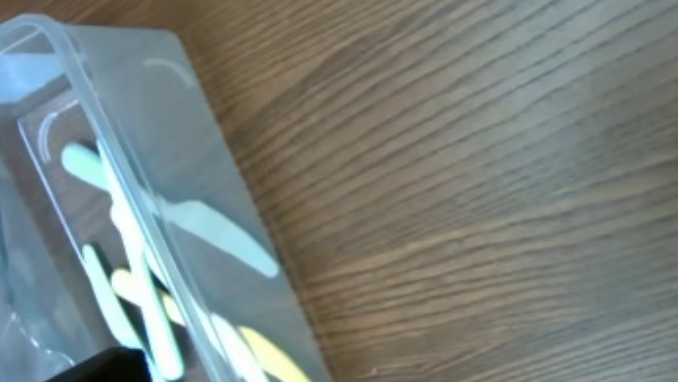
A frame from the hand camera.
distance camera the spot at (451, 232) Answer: roughly 36.3 centimetres
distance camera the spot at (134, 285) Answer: roughly 47.2 centimetres
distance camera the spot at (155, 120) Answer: roughly 36.3 centimetres
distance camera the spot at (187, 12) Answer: roughly 40.6 centimetres
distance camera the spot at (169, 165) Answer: roughly 35.9 centimetres
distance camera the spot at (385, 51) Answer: roughly 35.3 centimetres
